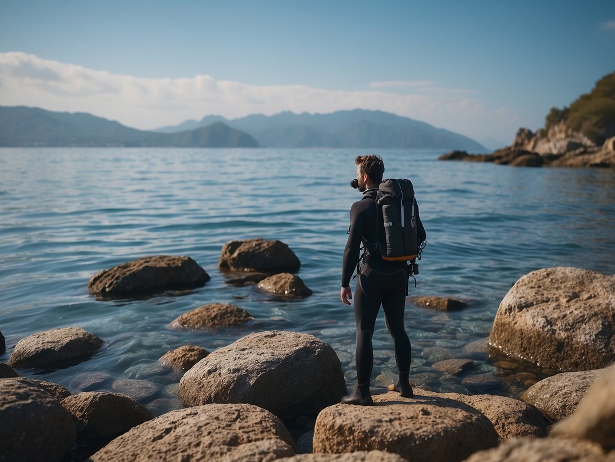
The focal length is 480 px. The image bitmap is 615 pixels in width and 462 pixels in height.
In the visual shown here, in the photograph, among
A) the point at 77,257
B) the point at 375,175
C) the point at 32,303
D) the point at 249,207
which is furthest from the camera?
the point at 249,207

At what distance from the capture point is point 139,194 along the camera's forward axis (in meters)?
35.7

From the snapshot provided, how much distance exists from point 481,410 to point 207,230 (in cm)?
1725

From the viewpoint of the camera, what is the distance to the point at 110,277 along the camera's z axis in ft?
38.9

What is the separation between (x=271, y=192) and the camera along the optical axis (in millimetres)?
37031

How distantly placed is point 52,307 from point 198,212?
1582cm

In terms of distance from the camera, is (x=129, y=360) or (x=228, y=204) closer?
(x=129, y=360)

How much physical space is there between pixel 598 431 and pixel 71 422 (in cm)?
432

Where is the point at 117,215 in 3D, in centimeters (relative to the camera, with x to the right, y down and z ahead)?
(-991, -78, 2500)

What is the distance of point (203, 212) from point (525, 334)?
2109cm

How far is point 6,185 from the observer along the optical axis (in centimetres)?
3921

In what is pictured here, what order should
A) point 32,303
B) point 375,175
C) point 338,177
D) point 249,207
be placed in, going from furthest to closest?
point 338,177 → point 249,207 → point 32,303 → point 375,175

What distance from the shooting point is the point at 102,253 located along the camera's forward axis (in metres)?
16.7

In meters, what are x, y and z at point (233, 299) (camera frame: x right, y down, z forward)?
(-1.74, 1.61, 11.34)

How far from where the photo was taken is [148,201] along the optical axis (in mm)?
31196

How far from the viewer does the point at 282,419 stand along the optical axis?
5.88 metres

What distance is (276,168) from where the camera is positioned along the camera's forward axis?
73.7 metres

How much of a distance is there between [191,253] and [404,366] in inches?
498

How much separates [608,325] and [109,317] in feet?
30.1

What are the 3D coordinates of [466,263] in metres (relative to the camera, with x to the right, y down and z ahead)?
(4.96, 1.02, 15.08)

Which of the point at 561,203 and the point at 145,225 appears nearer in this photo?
the point at 145,225

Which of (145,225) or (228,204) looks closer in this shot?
(145,225)

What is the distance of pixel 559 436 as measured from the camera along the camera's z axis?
2.60 meters
